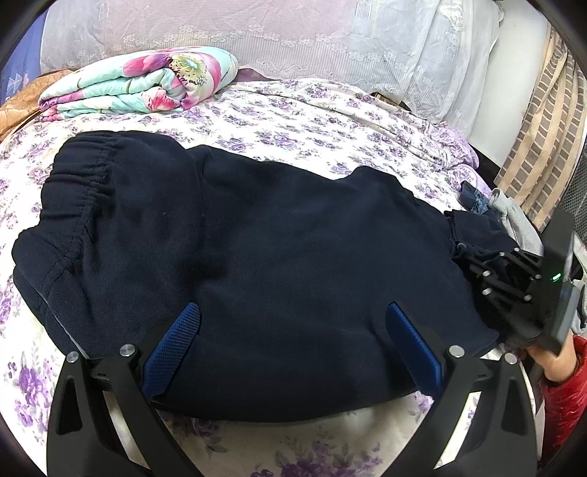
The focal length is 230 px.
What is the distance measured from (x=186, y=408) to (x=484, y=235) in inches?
13.01

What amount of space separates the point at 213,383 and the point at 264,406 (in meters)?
0.02

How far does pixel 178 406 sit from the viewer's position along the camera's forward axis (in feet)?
0.23

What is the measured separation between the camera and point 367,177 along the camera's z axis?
0.833 feet

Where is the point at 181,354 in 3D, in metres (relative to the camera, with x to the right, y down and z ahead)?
(-0.049, 0.050, 0.082)

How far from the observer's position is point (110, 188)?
0.310 ft

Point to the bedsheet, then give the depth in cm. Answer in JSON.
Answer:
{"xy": [330, 121], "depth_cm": 54.2}

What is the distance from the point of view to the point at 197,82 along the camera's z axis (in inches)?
11.28

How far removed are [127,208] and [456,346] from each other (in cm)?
17.0

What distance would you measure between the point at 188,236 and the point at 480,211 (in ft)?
1.84

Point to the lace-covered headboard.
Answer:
[293, 37]

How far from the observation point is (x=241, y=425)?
78 millimetres

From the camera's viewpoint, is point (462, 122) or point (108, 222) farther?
point (462, 122)

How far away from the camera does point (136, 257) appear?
3.80 inches

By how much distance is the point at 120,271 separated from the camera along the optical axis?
89mm

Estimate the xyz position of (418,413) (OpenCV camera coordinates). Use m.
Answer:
(0.078, 0.106, 0.092)

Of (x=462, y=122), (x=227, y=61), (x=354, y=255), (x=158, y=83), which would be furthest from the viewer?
(x=462, y=122)

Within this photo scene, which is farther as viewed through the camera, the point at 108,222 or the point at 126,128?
the point at 126,128

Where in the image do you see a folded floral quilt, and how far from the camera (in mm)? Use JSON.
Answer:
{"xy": [139, 84], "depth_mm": 251}

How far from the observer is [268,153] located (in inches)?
11.21
